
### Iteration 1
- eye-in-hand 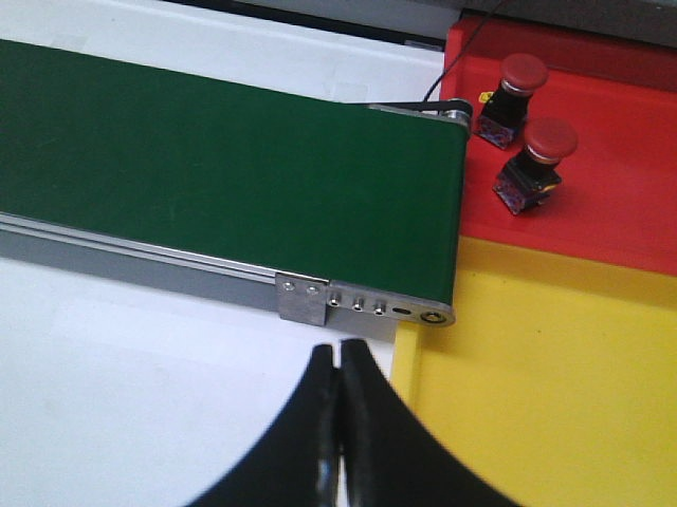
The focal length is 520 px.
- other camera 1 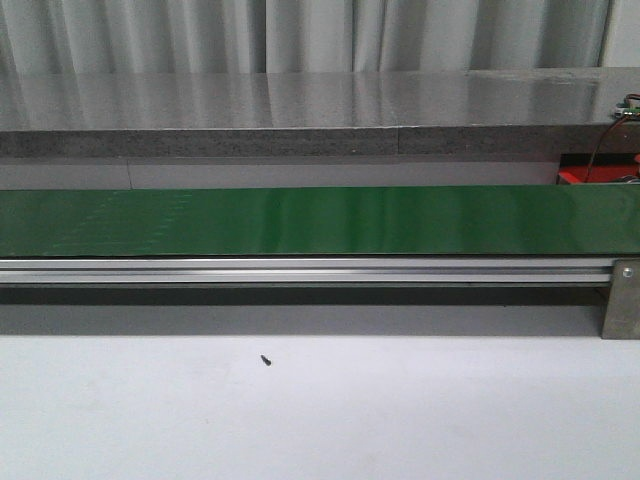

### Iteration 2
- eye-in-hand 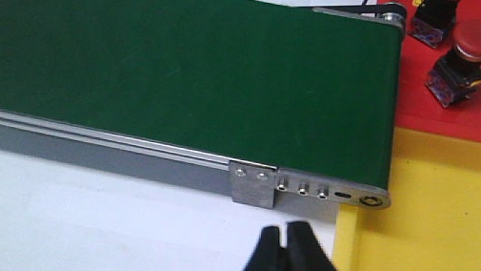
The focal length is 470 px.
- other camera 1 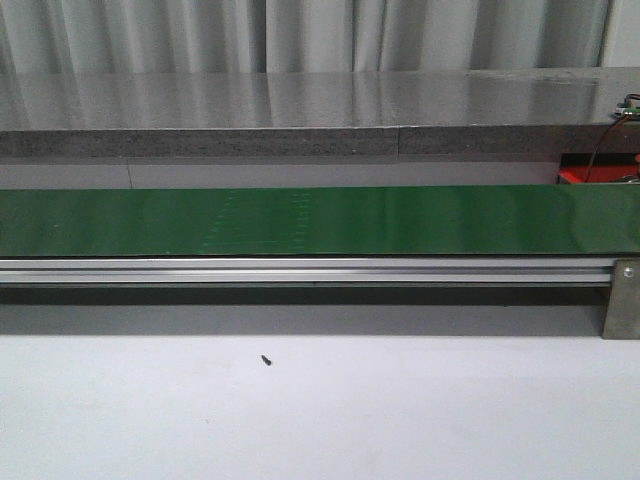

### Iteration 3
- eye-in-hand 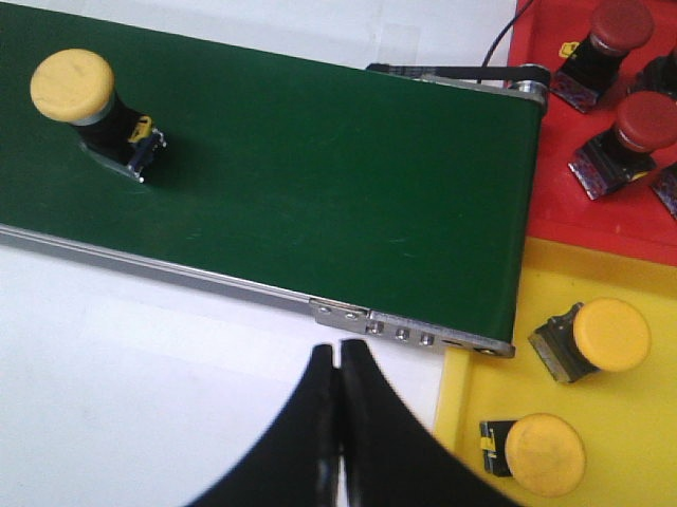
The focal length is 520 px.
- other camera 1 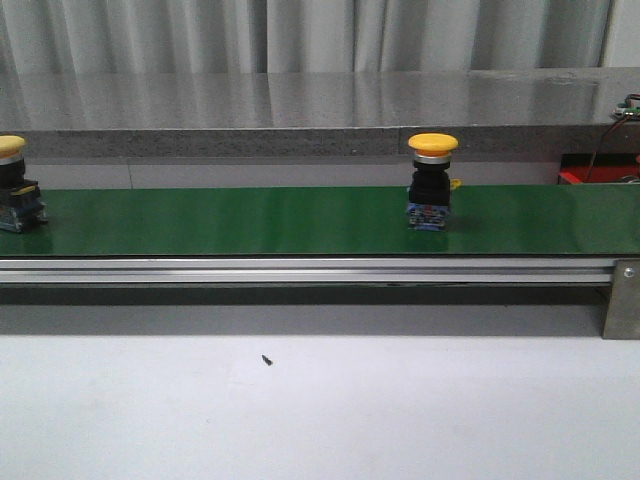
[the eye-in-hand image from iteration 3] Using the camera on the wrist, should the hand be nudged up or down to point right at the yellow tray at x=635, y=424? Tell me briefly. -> Down from the camera's view.
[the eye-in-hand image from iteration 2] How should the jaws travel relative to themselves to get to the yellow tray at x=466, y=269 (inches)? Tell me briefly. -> Move the gripper 5.3 in to the right, 6.0 in down and 8.0 in forward.
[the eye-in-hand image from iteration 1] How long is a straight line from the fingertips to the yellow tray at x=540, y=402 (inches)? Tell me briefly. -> I'd put it at 11.3 in.
